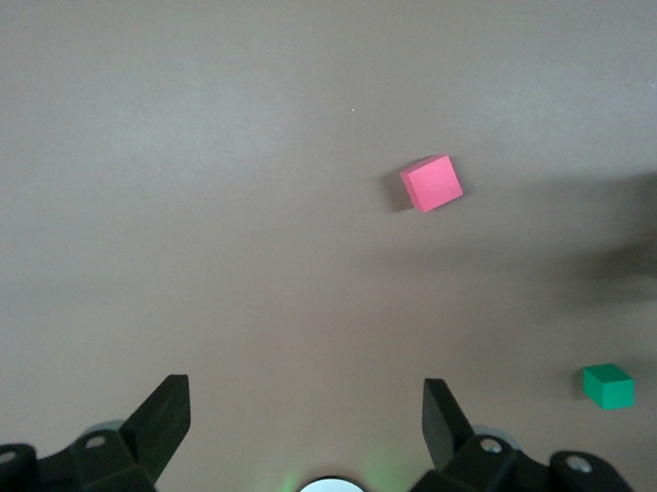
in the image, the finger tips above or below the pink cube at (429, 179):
Below
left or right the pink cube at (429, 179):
Right
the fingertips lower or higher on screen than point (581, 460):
Higher
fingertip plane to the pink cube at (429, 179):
38.6 cm
